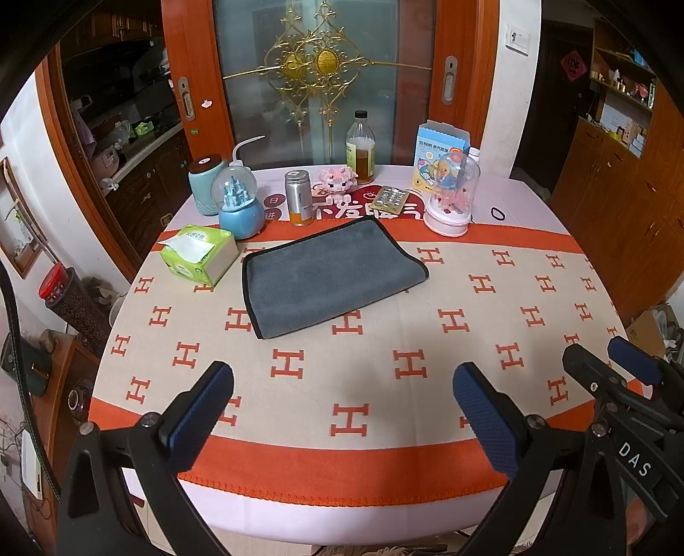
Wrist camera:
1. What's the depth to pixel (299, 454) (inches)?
around 11.0 inches
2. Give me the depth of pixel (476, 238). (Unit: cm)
around 52.1 centimetres
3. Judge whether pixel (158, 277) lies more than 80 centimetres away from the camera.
nope
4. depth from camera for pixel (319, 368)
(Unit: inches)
around 13.9 inches
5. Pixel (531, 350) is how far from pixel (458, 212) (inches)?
around 12.3 inches
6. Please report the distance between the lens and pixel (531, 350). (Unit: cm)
around 35.1 centimetres
